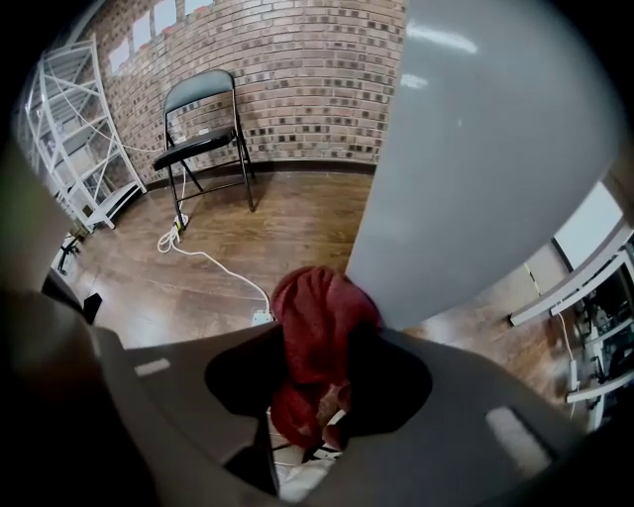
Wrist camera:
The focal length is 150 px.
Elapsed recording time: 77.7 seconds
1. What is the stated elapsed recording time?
The stated elapsed recording time is 77.7 seconds.
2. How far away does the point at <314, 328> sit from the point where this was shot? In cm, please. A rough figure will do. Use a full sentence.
The picture puts the point at <314, 328> at a depth of 8 cm.
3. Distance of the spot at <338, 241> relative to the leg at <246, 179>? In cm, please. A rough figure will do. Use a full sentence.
Between the leg at <246, 179> and the spot at <338, 241>, the distance is 58 cm.
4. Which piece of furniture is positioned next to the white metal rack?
A dark folding chair stands to the right of the white metal rack.
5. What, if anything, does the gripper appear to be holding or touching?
The gripper appears to be holding a bundle of dark red fabric.
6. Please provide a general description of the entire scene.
The photo shows a wide, distorted view of an indoor room with a wooden-looking floor and a brick wall. A dark folding chair and a white metal rack stand near the wall, and a large pale grey surface fills much of the right side. In the foreground, a bundle of dark red fabric lies between the parts of a grey gripper.
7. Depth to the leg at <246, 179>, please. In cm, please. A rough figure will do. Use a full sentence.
From the viewpoint of this photo, the leg at <246, 179> is 71 cm away.
